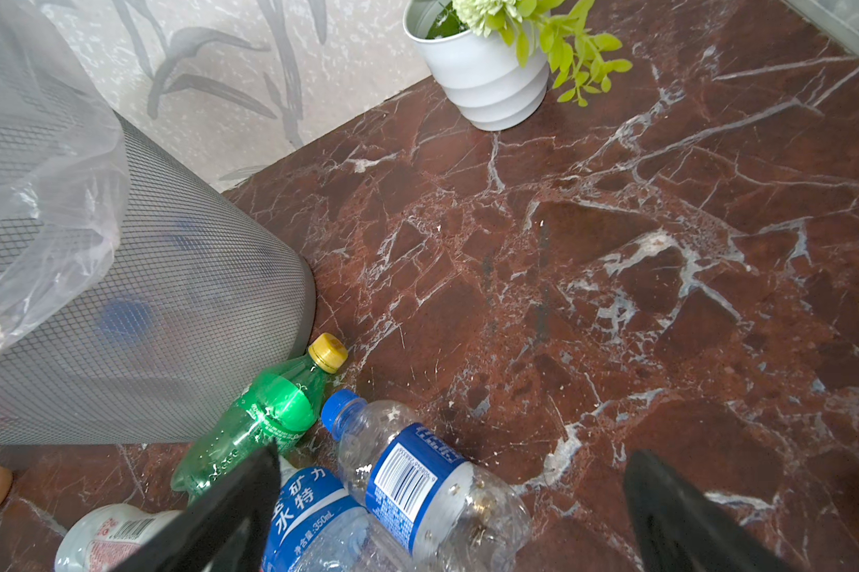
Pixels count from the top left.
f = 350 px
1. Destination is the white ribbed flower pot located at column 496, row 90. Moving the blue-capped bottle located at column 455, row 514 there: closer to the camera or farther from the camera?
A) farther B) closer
A) farther
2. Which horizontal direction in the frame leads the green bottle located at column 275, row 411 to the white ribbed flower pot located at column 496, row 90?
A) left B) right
B) right
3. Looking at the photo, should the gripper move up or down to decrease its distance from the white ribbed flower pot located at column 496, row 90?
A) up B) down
A) up
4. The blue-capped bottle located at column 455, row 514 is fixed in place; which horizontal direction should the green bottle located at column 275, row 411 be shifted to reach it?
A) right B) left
A) right
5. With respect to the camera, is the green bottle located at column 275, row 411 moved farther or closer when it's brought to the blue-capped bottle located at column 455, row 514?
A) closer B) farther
A) closer
